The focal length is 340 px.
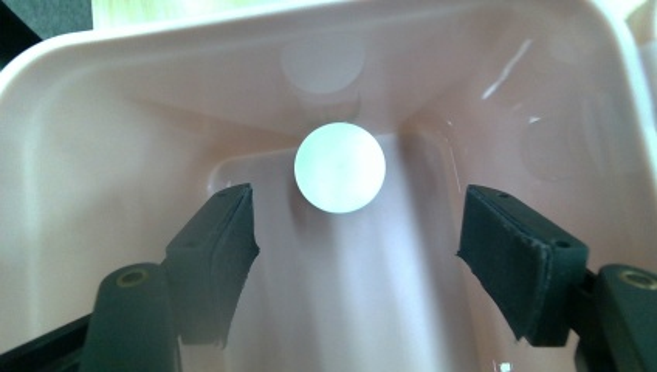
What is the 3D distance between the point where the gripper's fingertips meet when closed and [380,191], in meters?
0.092

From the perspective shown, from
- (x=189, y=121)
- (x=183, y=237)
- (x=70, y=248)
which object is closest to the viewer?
(x=183, y=237)

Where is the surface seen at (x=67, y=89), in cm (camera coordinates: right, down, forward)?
(-7.4, -2.7, 9.5)

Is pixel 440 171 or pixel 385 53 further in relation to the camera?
pixel 440 171

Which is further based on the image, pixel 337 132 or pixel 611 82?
pixel 337 132

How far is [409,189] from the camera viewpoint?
199 mm

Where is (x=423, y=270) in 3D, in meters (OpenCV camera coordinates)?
(0.055, 0.049, 0.194)

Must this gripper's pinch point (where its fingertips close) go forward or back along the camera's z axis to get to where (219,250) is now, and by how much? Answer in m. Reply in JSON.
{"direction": "back", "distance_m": 0.041}

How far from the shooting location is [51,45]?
3.27 inches

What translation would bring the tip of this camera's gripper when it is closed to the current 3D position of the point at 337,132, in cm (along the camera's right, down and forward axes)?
(-0.5, -3.0, 3.6)

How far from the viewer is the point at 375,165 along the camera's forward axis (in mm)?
146

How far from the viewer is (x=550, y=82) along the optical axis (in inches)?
4.14

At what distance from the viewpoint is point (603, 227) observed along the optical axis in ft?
0.315

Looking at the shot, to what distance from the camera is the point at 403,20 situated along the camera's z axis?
0.095 m

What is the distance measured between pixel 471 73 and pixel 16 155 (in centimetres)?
15.1

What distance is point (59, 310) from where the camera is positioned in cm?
9.4

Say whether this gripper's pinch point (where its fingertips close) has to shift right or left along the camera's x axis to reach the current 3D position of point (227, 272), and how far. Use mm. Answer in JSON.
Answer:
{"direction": "left", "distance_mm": 32}

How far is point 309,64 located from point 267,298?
142 millimetres

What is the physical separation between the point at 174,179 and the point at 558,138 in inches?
6.45

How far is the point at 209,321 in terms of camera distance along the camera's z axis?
70 millimetres

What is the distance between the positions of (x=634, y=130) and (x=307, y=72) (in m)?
0.092

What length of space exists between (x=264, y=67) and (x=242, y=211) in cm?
5.1

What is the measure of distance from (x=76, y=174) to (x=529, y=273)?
0.130 m

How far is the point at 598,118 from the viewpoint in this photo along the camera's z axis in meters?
0.089

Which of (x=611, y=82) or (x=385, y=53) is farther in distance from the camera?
(x=385, y=53)

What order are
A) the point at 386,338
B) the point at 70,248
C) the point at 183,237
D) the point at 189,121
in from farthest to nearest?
the point at 386,338 > the point at 189,121 > the point at 70,248 > the point at 183,237

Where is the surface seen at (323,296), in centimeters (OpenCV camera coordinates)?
(-0.3, 6.5, 19.7)
